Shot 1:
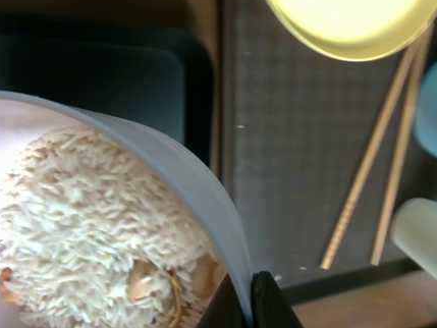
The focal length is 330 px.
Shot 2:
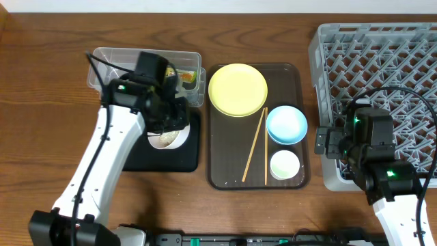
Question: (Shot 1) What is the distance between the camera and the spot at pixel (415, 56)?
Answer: 0.286 m.

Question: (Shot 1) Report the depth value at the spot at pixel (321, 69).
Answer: 0.262 m.

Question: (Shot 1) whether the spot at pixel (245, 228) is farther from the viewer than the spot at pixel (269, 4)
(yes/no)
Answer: Yes.

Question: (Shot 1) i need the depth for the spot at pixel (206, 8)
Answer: 0.226 m.

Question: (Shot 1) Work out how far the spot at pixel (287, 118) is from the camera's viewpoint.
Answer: 0.265 m.

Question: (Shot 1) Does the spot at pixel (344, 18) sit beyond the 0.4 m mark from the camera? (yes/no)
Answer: No.

